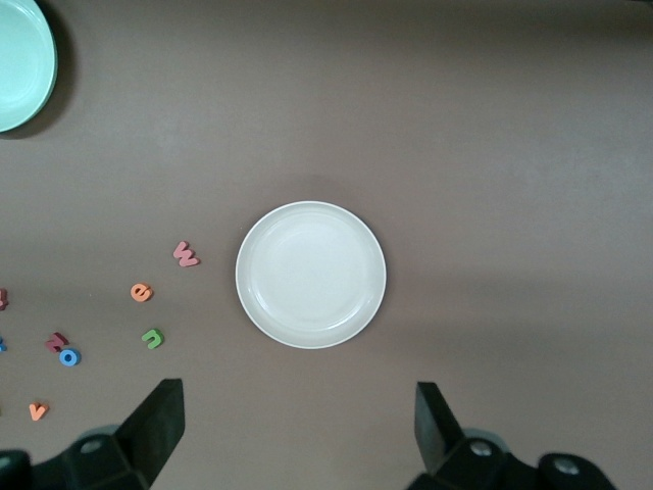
Q1. Forward gap along the approach axis between gripper tips and the beige plate @ (311, 274)?
A1. 37.5 cm along the approach axis.

